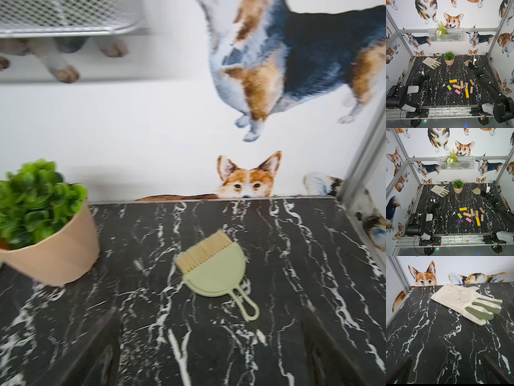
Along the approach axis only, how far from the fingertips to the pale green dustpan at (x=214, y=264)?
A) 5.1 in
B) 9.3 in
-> B
